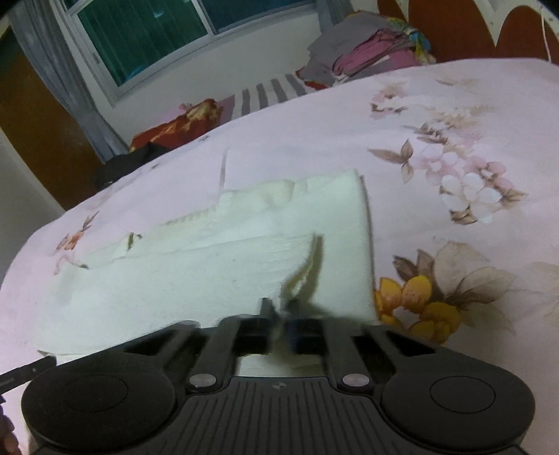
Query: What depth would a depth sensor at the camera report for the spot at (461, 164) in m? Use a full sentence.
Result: From the lens, the spot at (461, 164) is about 0.191 m away.
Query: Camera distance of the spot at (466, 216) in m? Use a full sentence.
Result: The spot at (466, 216) appears at a camera distance of 0.162 m.
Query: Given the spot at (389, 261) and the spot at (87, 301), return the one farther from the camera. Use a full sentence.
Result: Comparing the spot at (389, 261) with the spot at (87, 301), the object at greater depth is the spot at (87, 301).
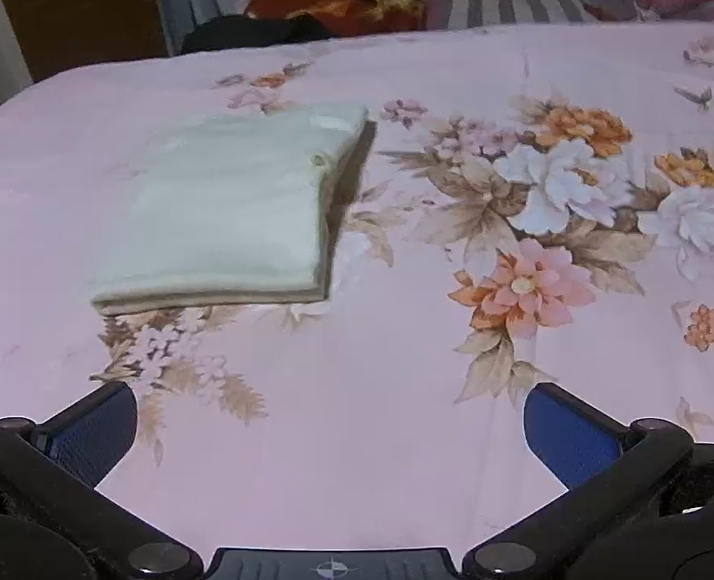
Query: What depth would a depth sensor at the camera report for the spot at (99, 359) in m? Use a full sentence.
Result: From the lens, the spot at (99, 359) is about 0.345 m away.
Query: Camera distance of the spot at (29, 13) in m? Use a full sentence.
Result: The spot at (29, 13) appears at a camera distance of 2.105 m.
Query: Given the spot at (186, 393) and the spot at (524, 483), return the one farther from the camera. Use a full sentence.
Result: Comparing the spot at (186, 393) with the spot at (524, 483), the object at greater depth is the spot at (186, 393).
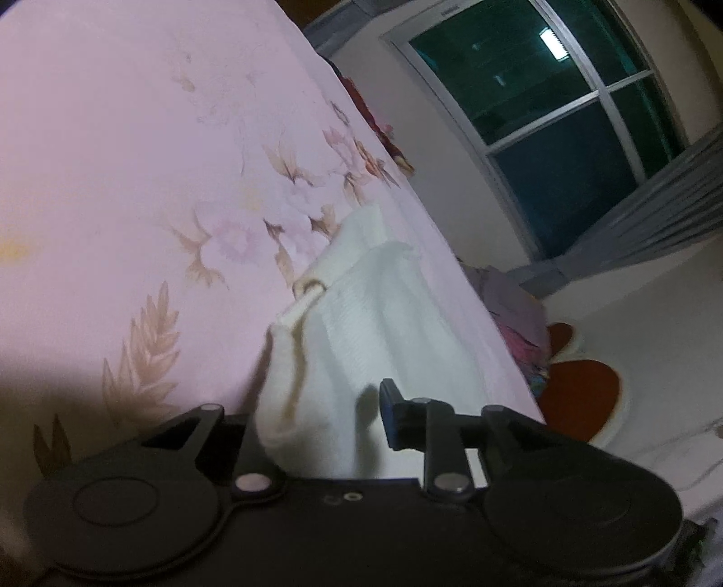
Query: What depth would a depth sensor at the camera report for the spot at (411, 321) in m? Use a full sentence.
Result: From the lens, the spot at (411, 321) is about 0.230 m away.
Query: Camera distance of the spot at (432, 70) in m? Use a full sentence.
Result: The spot at (432, 70) appears at a camera distance of 1.464 m.
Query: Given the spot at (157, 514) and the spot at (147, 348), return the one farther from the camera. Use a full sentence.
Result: Comparing the spot at (157, 514) with the spot at (147, 348), the object at greater depth is the spot at (147, 348).
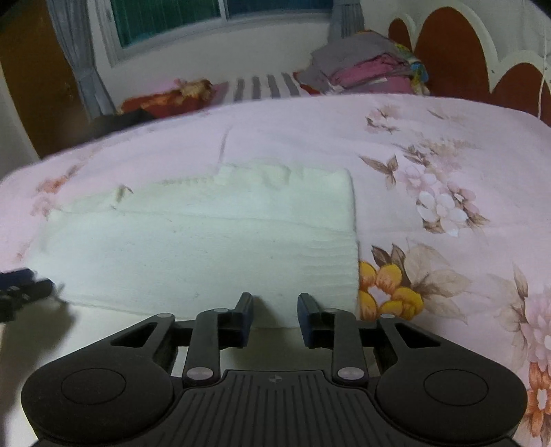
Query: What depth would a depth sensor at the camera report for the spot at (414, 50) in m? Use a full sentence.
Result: From the lens, the spot at (414, 50) is about 1.004 m away.
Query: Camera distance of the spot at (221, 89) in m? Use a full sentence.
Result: The spot at (221, 89) appears at a camera distance of 1.386 m.
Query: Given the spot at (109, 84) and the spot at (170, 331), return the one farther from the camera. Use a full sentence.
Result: Comparing the spot at (109, 84) with the spot at (170, 331), the object at greater depth is the spot at (109, 84).
